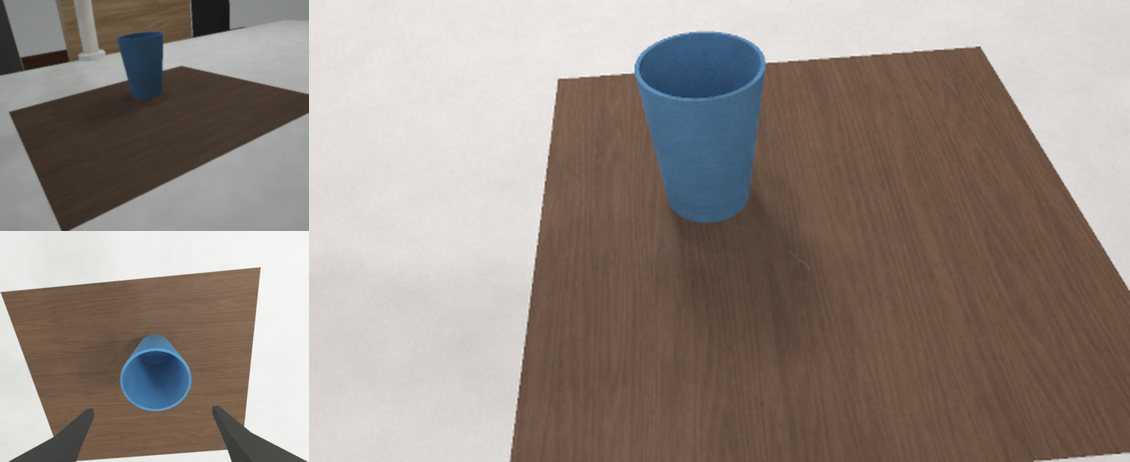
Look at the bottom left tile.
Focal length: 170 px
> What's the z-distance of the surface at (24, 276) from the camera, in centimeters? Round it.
26 cm
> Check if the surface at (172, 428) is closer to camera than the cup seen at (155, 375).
no
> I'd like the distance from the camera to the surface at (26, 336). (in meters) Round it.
0.29 m
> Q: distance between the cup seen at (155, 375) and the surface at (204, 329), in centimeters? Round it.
12 cm
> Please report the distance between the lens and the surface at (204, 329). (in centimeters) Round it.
29 cm
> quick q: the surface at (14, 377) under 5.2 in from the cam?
no
